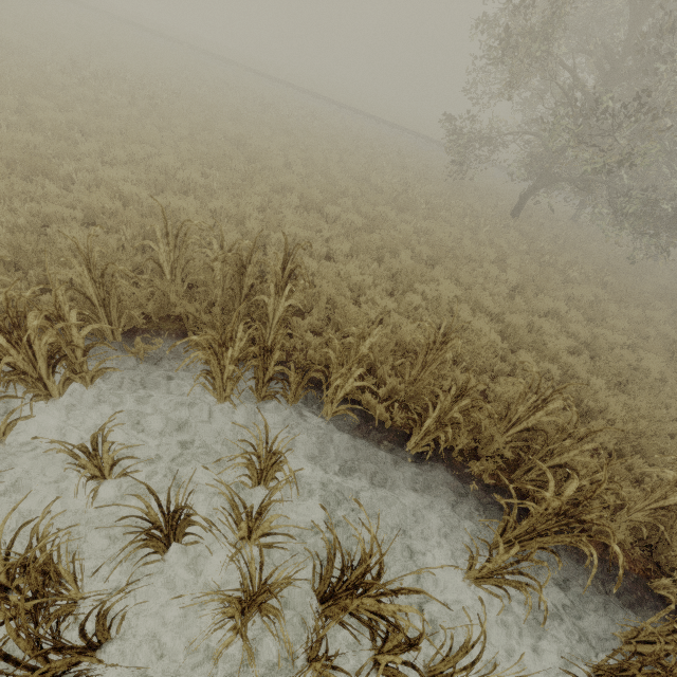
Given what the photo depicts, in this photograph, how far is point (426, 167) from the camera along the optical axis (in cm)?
1920

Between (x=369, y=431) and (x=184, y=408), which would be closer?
(x=184, y=408)

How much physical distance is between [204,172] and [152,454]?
28.2ft

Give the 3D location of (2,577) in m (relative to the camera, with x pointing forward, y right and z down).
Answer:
(2.67, -2.65, 1.88)

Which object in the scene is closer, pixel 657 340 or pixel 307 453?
pixel 307 453

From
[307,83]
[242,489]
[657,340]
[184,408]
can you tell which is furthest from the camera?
[307,83]

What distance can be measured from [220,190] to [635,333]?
12844 millimetres

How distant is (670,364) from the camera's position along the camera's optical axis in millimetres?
9273

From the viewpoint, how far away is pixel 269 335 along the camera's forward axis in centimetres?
547

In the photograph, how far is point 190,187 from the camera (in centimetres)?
866

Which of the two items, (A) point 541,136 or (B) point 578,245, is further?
(B) point 578,245

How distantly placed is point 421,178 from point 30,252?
52.3ft

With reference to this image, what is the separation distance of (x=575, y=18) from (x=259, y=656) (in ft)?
71.7

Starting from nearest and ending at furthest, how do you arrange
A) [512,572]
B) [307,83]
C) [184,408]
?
[512,572], [184,408], [307,83]

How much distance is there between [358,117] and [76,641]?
3000 centimetres

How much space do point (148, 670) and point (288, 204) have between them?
966 centimetres

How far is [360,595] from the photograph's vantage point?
9.95 feet

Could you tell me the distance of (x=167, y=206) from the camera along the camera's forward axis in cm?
783

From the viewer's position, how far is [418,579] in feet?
13.1

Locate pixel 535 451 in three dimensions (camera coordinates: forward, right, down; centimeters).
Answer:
(511, 298, 170)

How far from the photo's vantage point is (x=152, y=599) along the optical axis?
3330 mm

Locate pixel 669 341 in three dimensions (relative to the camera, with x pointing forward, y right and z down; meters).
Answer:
(10.42, 10.18, 0.08)
